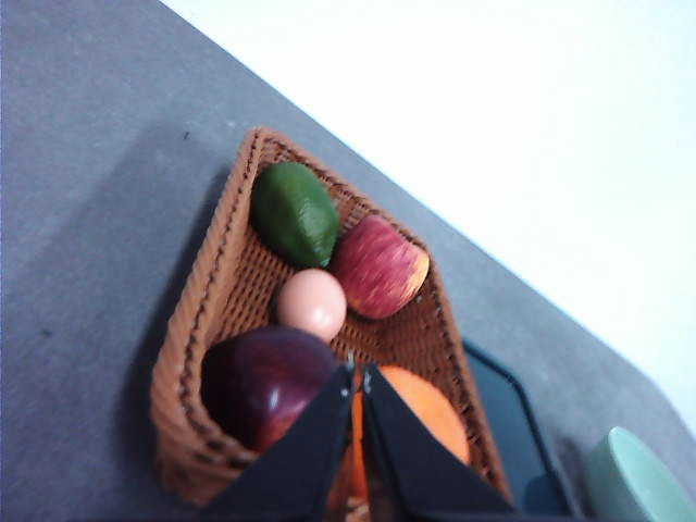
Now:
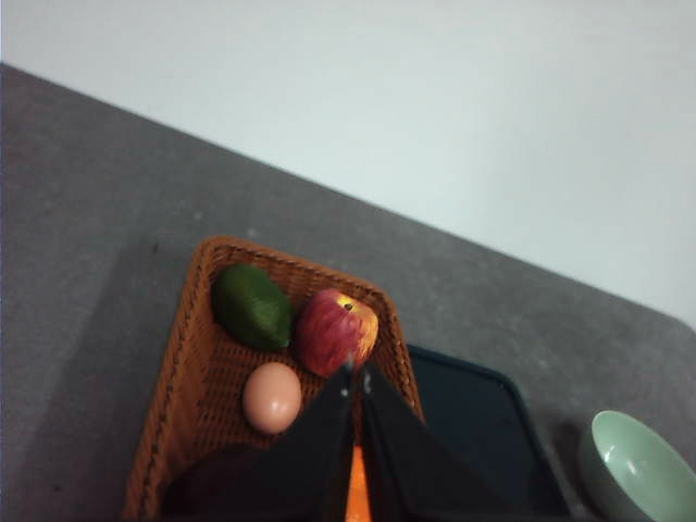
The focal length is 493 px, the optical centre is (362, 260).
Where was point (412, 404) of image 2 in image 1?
[459, 356]
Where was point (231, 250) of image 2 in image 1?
[280, 149]
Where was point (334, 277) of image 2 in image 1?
[379, 213]
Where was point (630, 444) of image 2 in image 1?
[633, 469]
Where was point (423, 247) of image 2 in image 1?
[439, 236]
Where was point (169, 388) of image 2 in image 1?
[220, 245]
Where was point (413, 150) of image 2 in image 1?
[451, 135]
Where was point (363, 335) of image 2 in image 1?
[415, 272]
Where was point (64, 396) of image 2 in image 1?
[71, 238]
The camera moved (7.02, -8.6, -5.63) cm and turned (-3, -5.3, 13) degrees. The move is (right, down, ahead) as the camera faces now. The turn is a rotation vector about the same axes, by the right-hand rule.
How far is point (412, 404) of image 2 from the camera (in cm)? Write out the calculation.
Same point in image 1: (459, 356)
Lens distortion: small
Without the rotation = (459, 356) rotated by (3, 5.3, -13) degrees = (523, 302)
Parallax in x = 523 − 412 = 111 px
Pixels from centre = 523 − 362 = 161 px
Depth = (focal length × move right − pixels from centre × move ahead) / parallax = (493 × 7.02 − 161 × (-5.63)) / 111 = (3460.86 − (-906.43)) / 111 = 4367.29 / 111 = 39.3 cm
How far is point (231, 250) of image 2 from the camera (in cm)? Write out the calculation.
Same point in image 1: (280, 149)
Lens distortion: small
Without the rotation = (280, 149) rotated by (3, 5.3, -13) degrees = (300, 140)
Parallax in y = 140 − 250 = -110 px
Pixels from centre = 140 − 260 = -120 px
Depth = (focal length × move down − pixels from centre × move ahead) / parallax = (493 × (-8.6) − (-120) × (-5.63)) / (-110) = (-4239.8 − 675.6) / (-110) = -4915.4 / (-110) = 44.7 cm
